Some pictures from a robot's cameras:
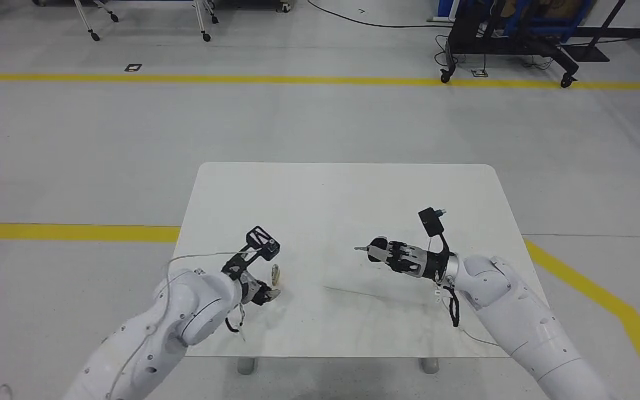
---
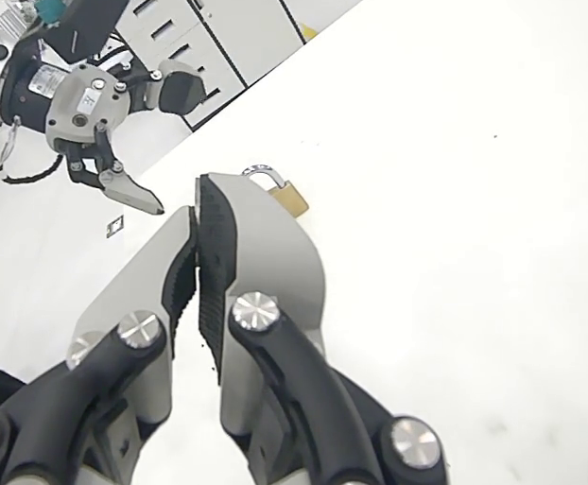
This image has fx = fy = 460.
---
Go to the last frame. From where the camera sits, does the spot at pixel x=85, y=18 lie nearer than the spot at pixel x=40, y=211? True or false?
True.
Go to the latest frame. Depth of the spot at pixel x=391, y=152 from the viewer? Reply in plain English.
The camera is 39.5 centimeters from the spot at pixel x=391, y=152.
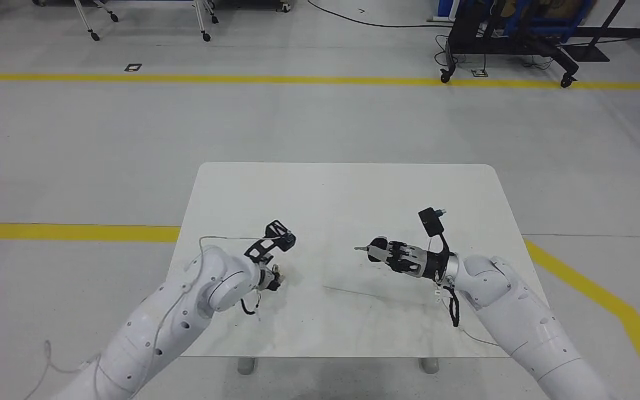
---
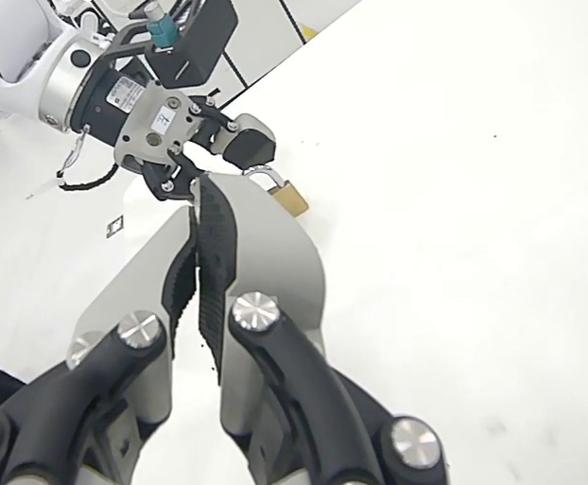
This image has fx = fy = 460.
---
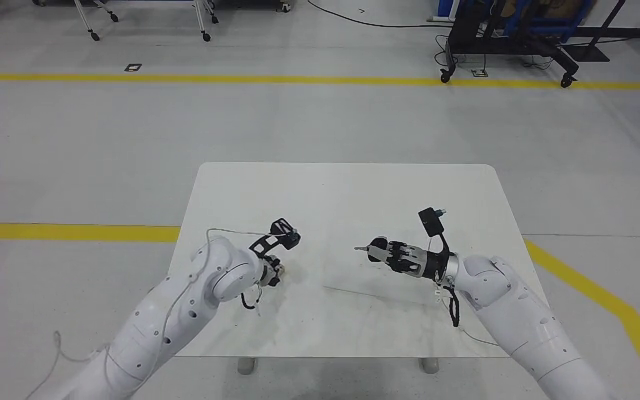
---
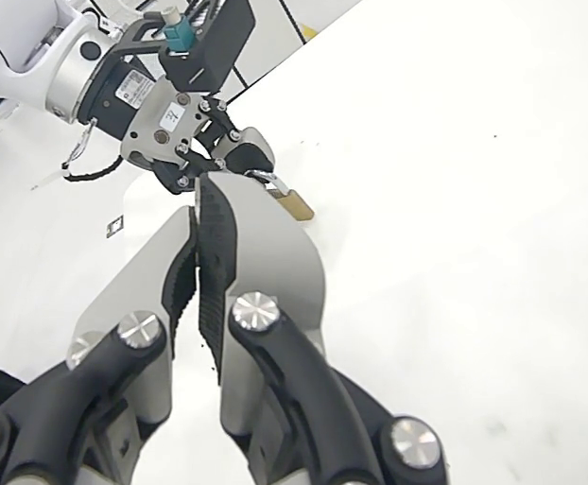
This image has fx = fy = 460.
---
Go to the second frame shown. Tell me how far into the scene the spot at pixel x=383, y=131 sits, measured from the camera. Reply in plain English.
Maybe 41.8 centimeters.
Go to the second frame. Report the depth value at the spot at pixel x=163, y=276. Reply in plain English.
It's roughly 10.0 centimeters from the lens.
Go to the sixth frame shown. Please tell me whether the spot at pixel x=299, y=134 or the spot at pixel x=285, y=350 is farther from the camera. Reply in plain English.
The spot at pixel x=299, y=134.
